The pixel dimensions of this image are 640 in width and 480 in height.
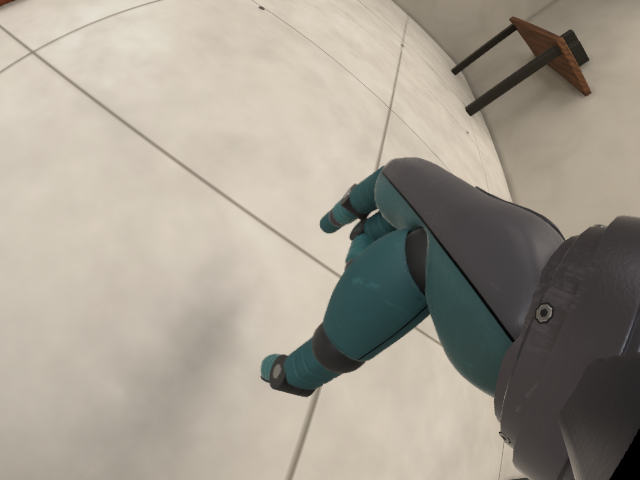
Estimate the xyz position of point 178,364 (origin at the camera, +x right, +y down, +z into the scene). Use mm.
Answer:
(-112, 98, 202)

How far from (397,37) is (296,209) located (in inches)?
53.87

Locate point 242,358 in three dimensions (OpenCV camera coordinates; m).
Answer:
(-0.067, 0.102, 0.237)

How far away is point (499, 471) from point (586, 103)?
1637 millimetres

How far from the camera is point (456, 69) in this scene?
5.989ft

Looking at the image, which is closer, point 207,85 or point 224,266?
point 224,266

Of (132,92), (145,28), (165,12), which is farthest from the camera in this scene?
(165,12)

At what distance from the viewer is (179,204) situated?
0.257 meters

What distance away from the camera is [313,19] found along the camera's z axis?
659mm

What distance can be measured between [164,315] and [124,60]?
315 millimetres

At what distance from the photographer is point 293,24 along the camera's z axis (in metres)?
0.570

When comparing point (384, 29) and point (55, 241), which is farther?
point (384, 29)

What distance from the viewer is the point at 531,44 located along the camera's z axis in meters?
1.371

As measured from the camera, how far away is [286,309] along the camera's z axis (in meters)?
0.283

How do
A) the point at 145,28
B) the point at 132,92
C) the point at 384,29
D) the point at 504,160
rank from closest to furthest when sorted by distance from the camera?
the point at 132,92 → the point at 145,28 → the point at 384,29 → the point at 504,160

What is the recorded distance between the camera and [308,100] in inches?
17.96

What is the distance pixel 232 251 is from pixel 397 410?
0.877ft

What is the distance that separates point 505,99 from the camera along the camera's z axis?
1.616 m

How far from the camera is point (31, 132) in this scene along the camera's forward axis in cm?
17.5

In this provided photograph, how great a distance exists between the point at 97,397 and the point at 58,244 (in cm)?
12.3

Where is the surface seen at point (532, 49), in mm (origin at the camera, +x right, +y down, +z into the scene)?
(1548, -1388, 1452)

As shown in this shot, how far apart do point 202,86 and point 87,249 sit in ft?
0.829

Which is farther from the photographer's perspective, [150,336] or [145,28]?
[145,28]
